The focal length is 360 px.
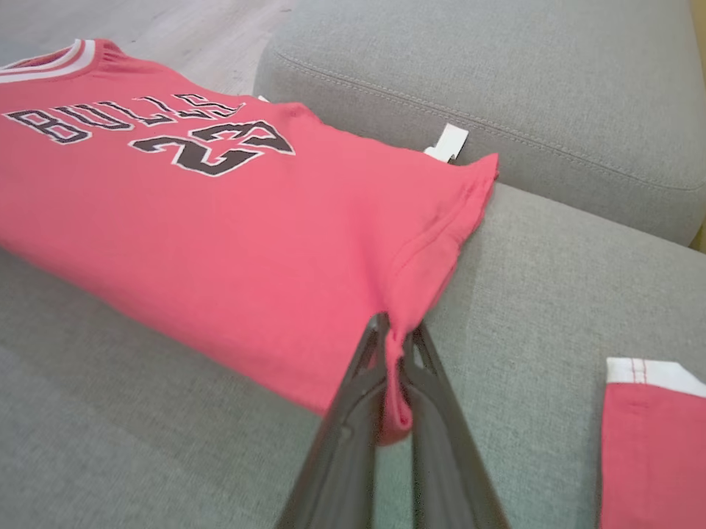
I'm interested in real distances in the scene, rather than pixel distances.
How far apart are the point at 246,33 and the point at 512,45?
3.117 feet

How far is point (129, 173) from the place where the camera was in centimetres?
21.5

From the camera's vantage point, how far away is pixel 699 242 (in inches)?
15.68

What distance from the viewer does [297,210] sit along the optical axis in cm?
19.7

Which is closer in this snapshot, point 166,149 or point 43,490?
point 43,490

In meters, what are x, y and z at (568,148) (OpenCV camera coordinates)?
(0.218, -0.118, 0.355)

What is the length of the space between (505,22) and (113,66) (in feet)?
1.339

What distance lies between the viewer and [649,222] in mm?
352

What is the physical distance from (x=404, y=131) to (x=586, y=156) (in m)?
0.189

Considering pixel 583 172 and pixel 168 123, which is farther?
pixel 583 172

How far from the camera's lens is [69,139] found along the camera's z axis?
236 millimetres

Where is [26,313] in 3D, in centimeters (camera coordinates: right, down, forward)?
(-16.6, 2.5, 19.4)

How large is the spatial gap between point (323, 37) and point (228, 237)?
0.345 m

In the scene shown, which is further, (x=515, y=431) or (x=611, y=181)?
(x=611, y=181)

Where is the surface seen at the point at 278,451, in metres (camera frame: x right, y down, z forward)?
(-0.033, 0.082, 0.156)

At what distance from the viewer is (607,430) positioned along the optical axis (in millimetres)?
148

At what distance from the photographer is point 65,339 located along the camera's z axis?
185 mm

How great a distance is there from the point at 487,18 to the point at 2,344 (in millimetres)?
528

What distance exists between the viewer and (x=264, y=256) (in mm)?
175

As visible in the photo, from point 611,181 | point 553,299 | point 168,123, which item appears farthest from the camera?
point 611,181

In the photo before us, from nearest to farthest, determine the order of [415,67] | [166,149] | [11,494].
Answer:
[11,494] < [166,149] < [415,67]

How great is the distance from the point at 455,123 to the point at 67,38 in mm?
1227

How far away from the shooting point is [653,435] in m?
0.139
